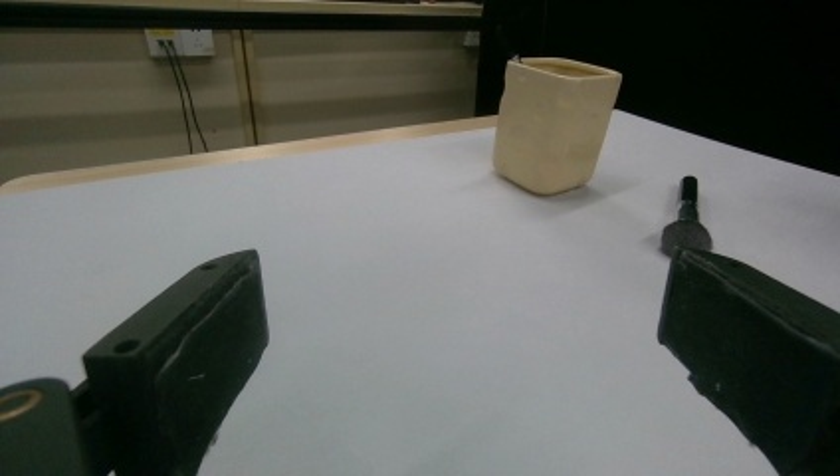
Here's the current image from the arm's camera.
Q: Confirm or deny: the cream square cup is wider than 47 millimetres.
A: yep
Q: Estimate how far the black-handled makeup brush near <686, 219> lies from the cream square cup near <555, 123> in the physical scene. Report lengths in millimetres. Tell me briefly.
A: Somewhere around 129 millimetres.
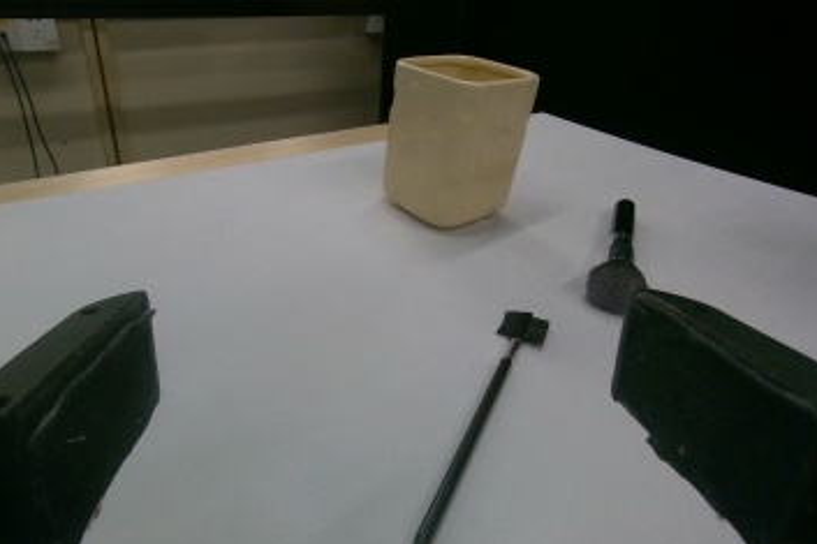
Q: Estimate how far the cream square cup near <459, 140> lies from the thin black brush near <475, 436> in the physical scene. Report lengths in millimetres. Tell me briefly.
A: Somewhere around 200 millimetres.
